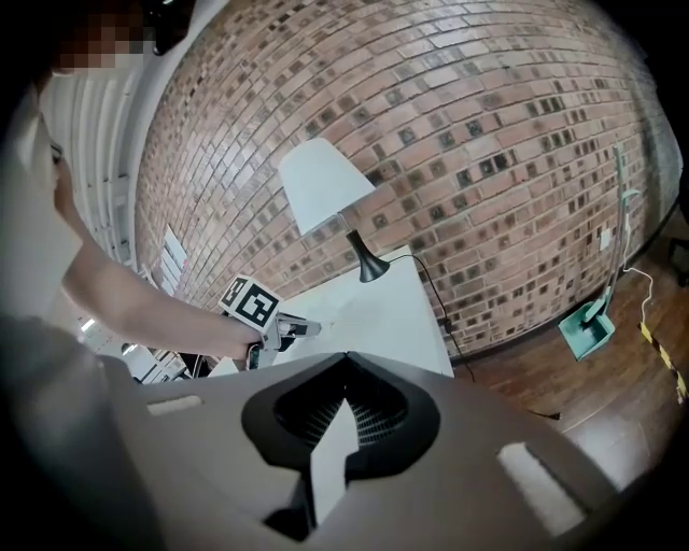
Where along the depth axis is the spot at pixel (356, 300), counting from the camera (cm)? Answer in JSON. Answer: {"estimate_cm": 38.3}
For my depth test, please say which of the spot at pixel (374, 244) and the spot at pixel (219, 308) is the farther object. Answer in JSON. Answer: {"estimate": "spot at pixel (219, 308)"}
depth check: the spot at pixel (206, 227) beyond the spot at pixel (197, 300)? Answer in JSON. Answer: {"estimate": false}
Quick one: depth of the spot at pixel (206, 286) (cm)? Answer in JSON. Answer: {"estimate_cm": 95.2}
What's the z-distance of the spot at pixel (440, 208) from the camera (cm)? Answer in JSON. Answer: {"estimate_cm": 42.8}
